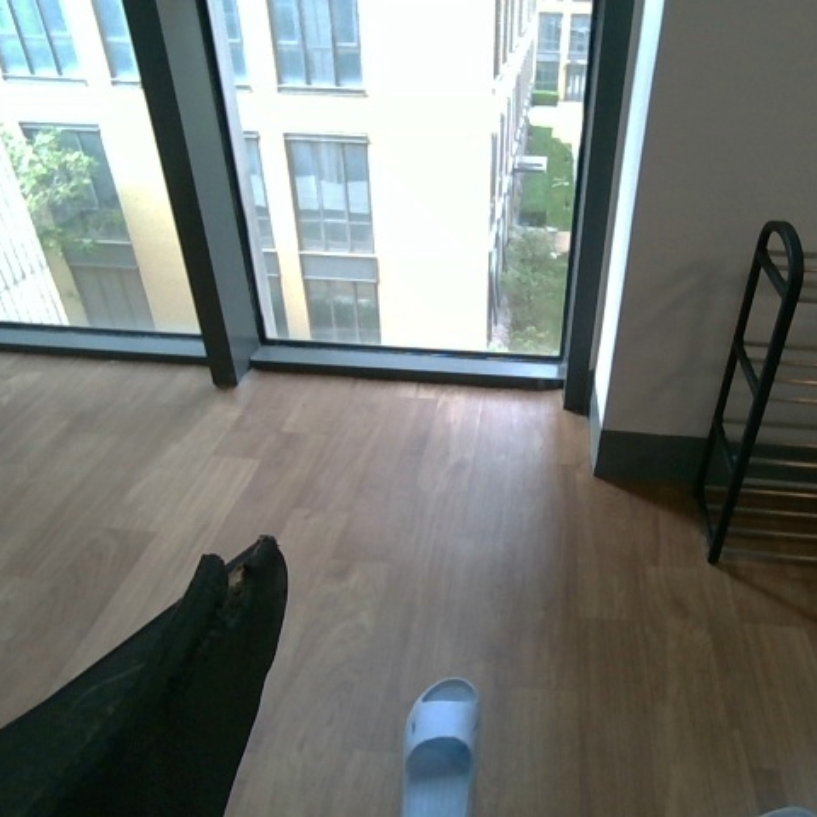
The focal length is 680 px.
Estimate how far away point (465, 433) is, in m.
1.345
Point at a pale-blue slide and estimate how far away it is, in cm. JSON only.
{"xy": [439, 749], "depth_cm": 70.5}
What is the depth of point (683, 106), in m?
0.864
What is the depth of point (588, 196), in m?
1.213
